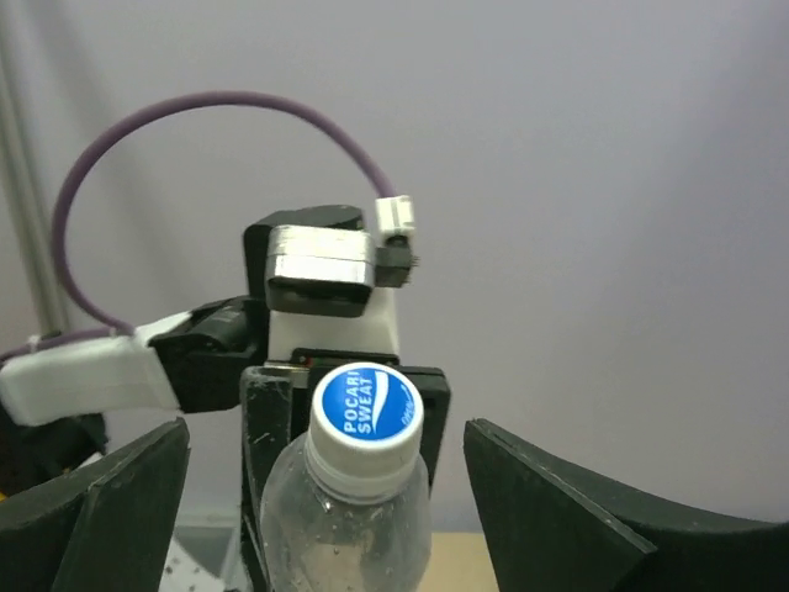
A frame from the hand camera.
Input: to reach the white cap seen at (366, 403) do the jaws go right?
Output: Yes
